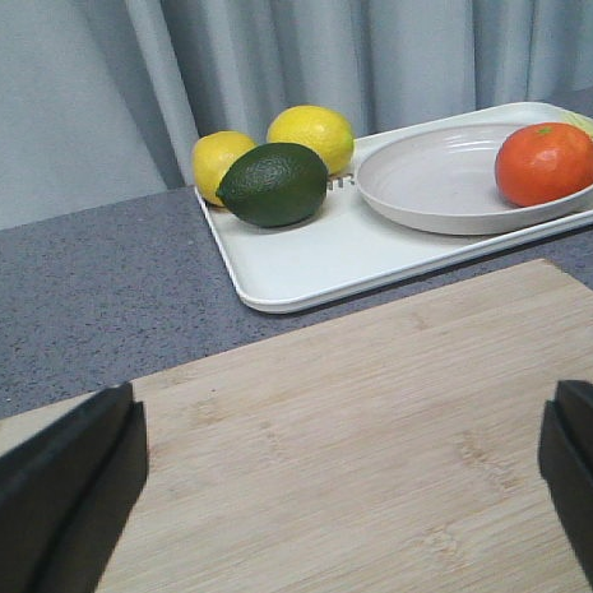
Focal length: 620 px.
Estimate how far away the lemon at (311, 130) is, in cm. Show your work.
Actual span ~ 7.4 cm
Edge pixels: (280, 114), (352, 153)
Span in pixels = sqrt((352 - 280)**2 + (153 - 114)**2) = 82 px
Depth = focal length * actual span / span in pixels = 620 * 7.4 / 82 = 56.0 cm
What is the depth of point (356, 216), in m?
0.51
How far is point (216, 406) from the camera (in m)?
0.31
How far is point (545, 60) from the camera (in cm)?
72.2
